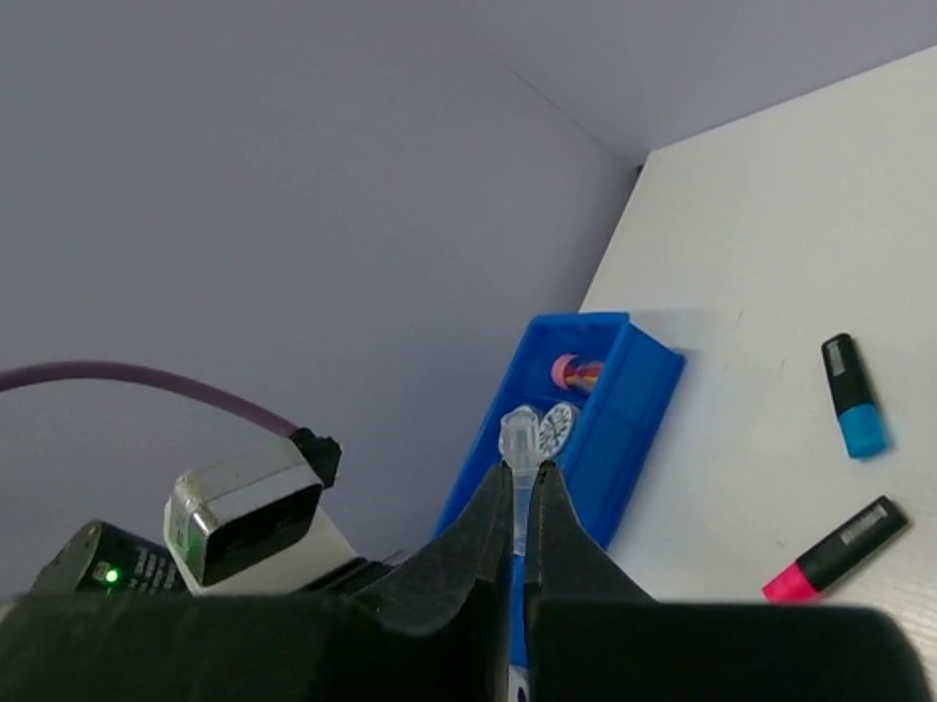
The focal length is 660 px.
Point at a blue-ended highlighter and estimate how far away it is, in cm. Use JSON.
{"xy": [863, 429], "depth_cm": 44.6}
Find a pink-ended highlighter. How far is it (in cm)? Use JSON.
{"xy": [857, 538], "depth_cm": 41.8}
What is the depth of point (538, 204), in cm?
90.0
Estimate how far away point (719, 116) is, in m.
0.78
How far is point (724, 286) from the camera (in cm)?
65.8
